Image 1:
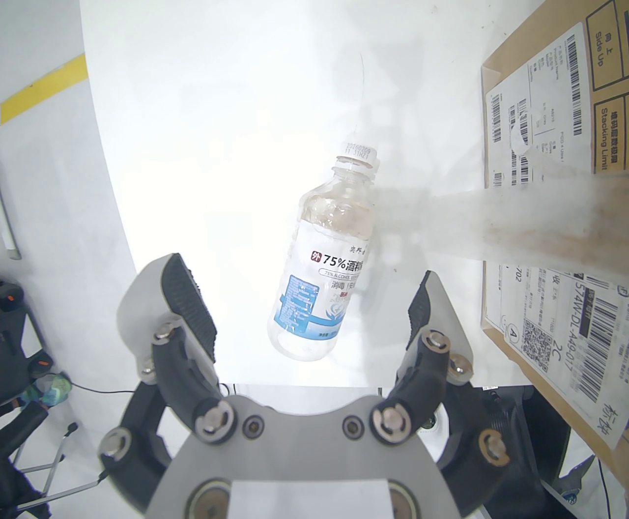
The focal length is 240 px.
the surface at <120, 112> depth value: 23.1 cm
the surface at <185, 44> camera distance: 20.4 cm
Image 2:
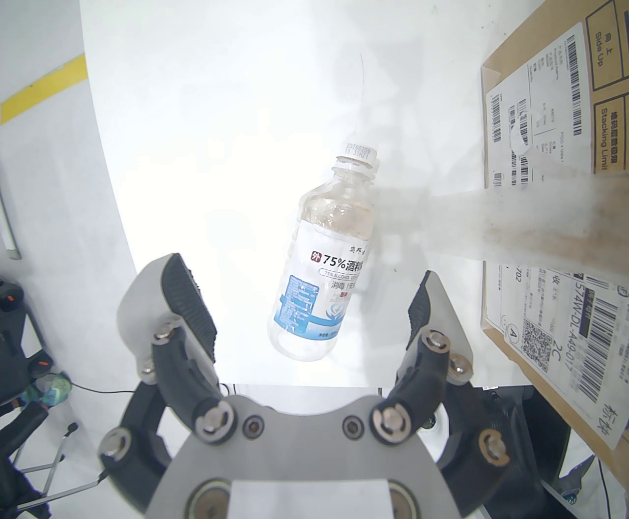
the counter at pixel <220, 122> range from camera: 21.8 cm
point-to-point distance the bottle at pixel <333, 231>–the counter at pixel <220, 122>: 15.8 cm
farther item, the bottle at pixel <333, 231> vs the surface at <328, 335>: the surface at <328, 335>
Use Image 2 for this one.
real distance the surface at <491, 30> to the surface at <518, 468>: 92.4 cm
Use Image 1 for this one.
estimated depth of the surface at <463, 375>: 8.2 cm
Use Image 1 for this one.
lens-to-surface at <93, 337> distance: 118.6 cm
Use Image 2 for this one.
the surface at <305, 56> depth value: 19.3 cm
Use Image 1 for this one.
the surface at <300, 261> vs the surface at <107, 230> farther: the surface at <107, 230>
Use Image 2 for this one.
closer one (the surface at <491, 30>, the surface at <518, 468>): the surface at <491, 30>
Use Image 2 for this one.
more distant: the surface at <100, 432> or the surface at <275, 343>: the surface at <100, 432>
